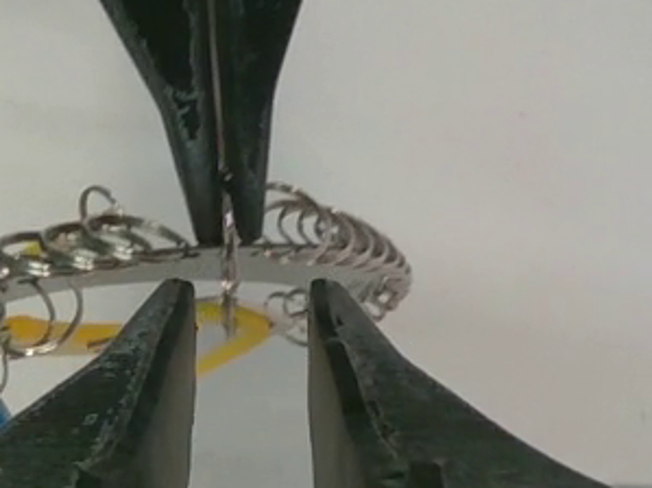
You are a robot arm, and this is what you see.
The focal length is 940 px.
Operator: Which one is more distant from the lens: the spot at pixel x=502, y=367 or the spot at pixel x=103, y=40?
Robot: the spot at pixel x=502, y=367
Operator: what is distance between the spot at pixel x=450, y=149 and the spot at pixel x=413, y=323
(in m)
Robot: 0.133 meters
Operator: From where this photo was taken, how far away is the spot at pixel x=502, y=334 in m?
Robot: 0.601 meters
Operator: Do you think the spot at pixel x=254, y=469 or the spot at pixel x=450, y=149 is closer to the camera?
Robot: the spot at pixel x=254, y=469
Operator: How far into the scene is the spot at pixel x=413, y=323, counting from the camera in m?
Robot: 0.561 meters
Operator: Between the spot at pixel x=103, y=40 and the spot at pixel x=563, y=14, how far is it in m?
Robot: 0.413 meters
